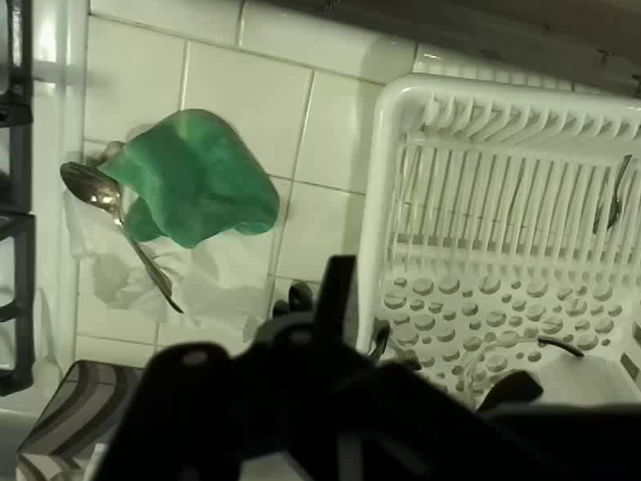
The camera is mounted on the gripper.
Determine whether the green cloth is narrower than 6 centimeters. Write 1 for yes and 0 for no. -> 0
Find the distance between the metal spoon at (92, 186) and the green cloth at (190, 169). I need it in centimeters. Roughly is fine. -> 9 centimeters
